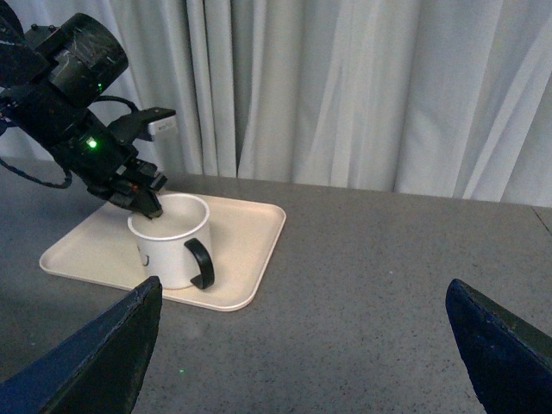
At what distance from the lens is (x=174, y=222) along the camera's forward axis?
462 mm

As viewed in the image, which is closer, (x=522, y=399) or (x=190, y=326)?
(x=522, y=399)

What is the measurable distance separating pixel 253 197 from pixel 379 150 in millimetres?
238

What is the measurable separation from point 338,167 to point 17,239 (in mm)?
527

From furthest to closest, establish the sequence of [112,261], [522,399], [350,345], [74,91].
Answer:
[112,261] → [350,345] → [74,91] → [522,399]

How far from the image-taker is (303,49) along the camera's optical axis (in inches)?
20.51

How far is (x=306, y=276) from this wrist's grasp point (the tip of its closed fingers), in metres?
0.349

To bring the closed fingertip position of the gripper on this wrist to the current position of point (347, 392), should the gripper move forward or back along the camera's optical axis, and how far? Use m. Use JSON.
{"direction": "forward", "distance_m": 0.212}

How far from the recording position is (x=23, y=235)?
0.528m

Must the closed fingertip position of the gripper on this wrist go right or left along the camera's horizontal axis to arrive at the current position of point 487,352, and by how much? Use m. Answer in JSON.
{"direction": "right", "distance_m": 0.043}

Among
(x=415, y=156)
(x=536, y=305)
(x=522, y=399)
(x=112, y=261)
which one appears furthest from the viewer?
(x=415, y=156)

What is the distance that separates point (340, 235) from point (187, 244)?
0.237m

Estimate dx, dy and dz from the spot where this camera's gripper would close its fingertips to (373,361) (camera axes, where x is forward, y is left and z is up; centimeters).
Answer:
(23.8, -8.8, -12.7)

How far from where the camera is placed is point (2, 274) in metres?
0.452

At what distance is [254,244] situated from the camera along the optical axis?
500 mm

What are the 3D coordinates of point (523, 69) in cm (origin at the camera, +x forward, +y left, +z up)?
(44.4, -32.3, 18.5)

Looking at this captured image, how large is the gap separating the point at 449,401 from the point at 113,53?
0.441 metres

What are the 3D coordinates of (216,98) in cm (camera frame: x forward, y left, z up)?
(59.2, 10.4, 19.4)

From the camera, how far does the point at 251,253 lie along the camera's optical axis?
19.00 inches

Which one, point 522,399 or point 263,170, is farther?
point 263,170

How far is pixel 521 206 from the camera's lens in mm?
582

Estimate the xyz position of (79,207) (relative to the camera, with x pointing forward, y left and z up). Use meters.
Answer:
(0.597, 0.344, 0.007)

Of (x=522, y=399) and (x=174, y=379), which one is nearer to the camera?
(x=522, y=399)

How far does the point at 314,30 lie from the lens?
49.3cm

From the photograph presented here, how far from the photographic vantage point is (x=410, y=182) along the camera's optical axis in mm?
596

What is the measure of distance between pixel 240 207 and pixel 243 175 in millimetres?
113

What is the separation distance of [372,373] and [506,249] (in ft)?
0.982
